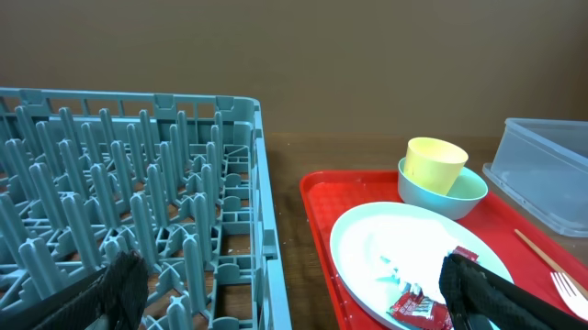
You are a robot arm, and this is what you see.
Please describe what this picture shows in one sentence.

A blue-grey plastic dish rack stands on a brown wooden surface beside a red tray holding a white plate, a pale bowl with a yellow cup-like object in it, and a fork, with a clear plastic container at the right edge and dark gripper fingers in the lower corners.

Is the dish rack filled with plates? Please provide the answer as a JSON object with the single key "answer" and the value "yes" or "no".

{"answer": "no"}

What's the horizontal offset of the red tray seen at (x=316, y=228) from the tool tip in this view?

right by 26mm

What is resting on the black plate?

The plate is white; small red-and-white pieces rest on it.

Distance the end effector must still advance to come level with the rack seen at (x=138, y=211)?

144mm

